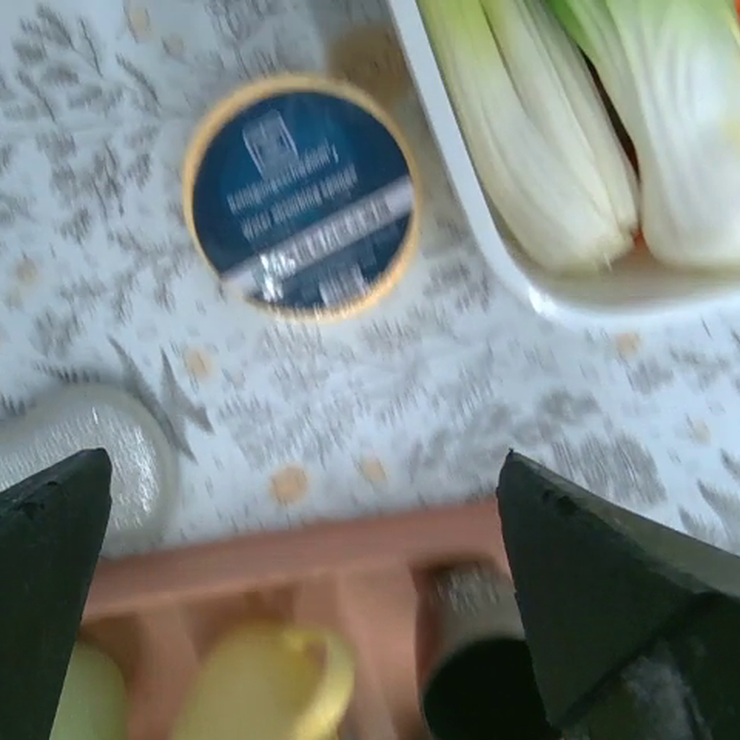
Tracing a straight line with your finger from the mug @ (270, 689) toward the leek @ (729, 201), do you move left or right?
=> right
A horizontal scan of the image sees the leek before the mug. At which edge, right or left, does the scan finish?
=> left
Going from the bottom of the image toward the top, which do you get to later: the mug or the leek?
=> the leek
